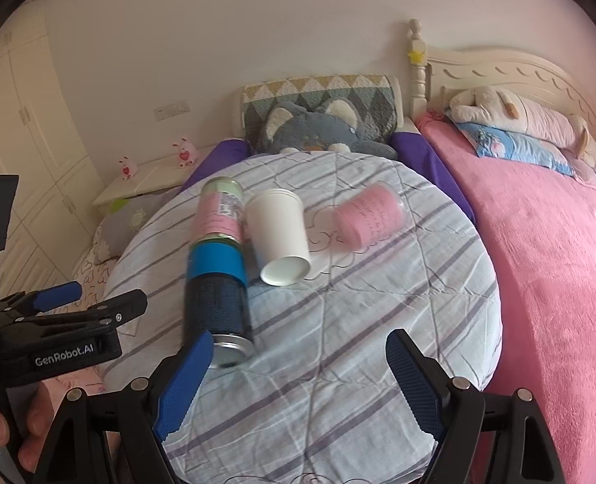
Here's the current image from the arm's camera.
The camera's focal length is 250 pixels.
the surface at [491, 254] depth estimate = 48.0 centimetres.
the surface at [160, 313] depth estimate = 26.7 centimetres.
the surface at [314, 473] depth estimate = 13.4 centimetres.
